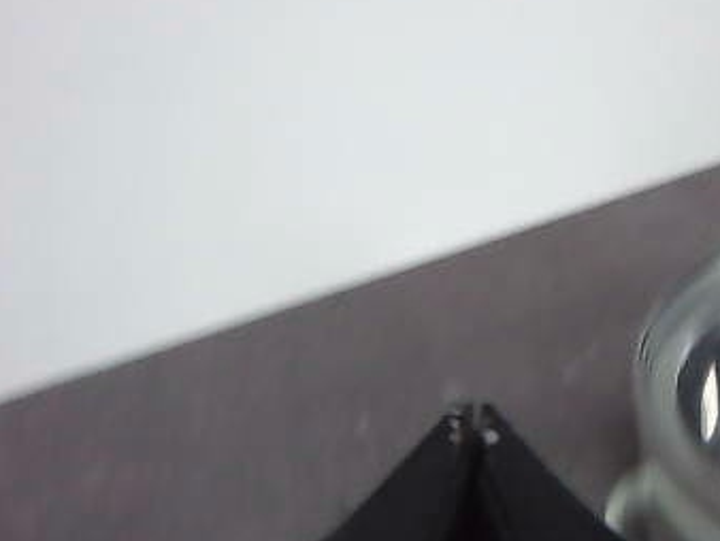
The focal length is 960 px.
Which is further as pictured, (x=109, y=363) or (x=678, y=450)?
(x=109, y=363)

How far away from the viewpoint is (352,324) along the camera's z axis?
810mm

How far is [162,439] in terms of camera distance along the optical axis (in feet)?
2.436

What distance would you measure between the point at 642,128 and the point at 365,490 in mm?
431

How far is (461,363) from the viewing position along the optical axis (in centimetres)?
71.2

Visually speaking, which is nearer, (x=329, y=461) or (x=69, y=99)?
(x=329, y=461)

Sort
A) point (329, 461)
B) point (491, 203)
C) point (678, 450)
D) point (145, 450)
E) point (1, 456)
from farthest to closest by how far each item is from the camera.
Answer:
point (491, 203)
point (1, 456)
point (145, 450)
point (329, 461)
point (678, 450)

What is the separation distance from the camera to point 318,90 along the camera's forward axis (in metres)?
0.787

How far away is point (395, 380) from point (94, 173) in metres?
0.289

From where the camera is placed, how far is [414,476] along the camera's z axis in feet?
0.353

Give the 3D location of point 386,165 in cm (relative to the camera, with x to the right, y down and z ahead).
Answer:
(2.3, -9.0, 82.5)

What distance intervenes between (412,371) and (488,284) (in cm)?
12.2

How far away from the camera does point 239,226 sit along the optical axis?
829mm

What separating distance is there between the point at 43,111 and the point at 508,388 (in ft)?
1.332

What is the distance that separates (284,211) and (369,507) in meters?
0.735

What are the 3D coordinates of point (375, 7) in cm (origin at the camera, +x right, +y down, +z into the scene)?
(1.3, -20.9, 76.4)

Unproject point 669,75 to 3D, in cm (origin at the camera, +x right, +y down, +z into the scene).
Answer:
(27.3, -17.3, 82.8)

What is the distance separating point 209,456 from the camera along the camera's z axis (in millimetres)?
706

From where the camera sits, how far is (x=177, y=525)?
2.138 feet

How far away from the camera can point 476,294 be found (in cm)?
79.2

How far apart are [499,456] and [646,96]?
0.781m

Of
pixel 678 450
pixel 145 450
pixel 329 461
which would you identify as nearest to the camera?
pixel 678 450

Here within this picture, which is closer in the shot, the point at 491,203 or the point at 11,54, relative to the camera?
the point at 11,54
